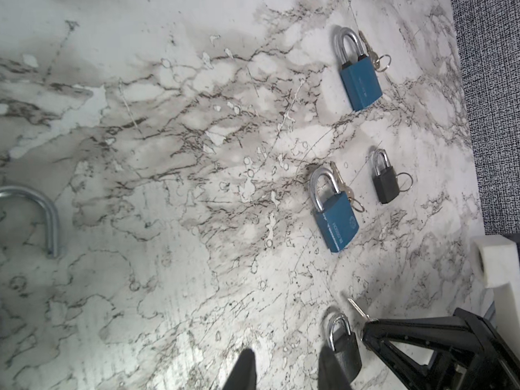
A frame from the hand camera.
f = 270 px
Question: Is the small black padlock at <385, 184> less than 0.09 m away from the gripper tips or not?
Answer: No

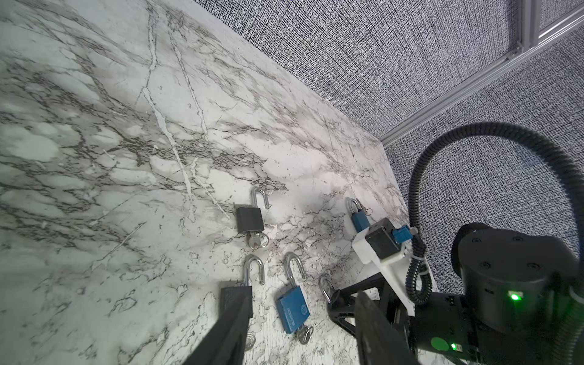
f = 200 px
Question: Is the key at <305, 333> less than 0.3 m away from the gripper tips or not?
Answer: Yes

